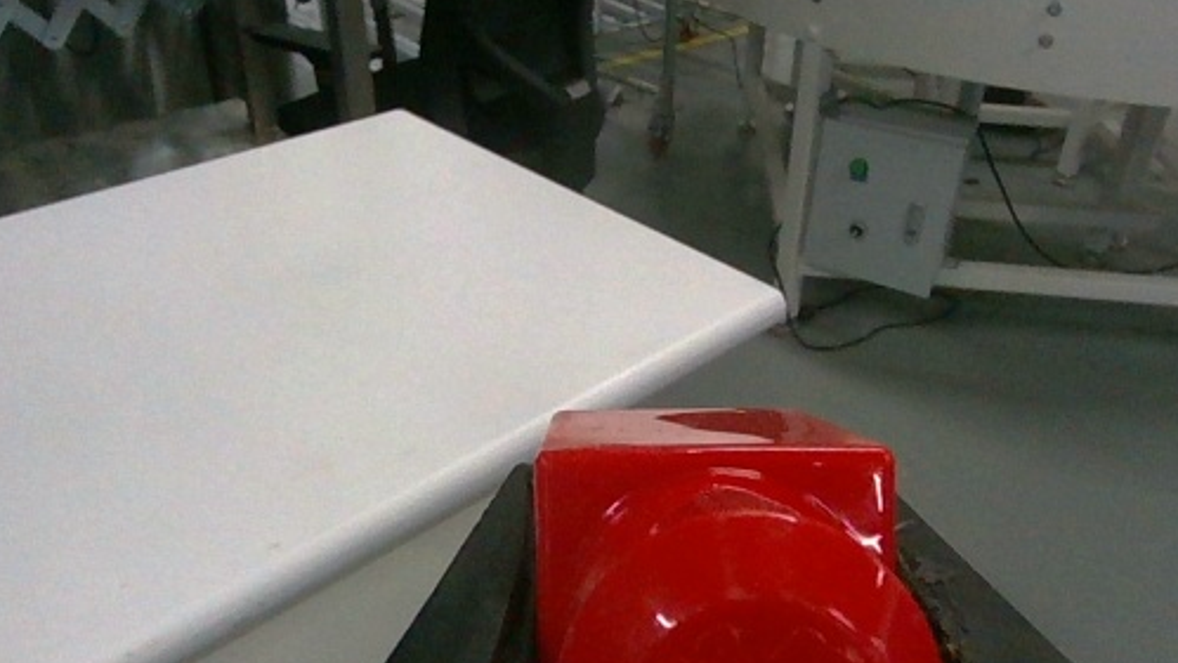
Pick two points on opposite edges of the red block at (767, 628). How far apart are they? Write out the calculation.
Real size ≈ 3.1 cm
Edge pixels: (539, 628), (928, 628)
Size in the image = 928 − 539 = 389 px
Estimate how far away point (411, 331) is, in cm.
61.0
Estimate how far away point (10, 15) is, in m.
1.530
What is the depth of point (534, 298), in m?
0.645
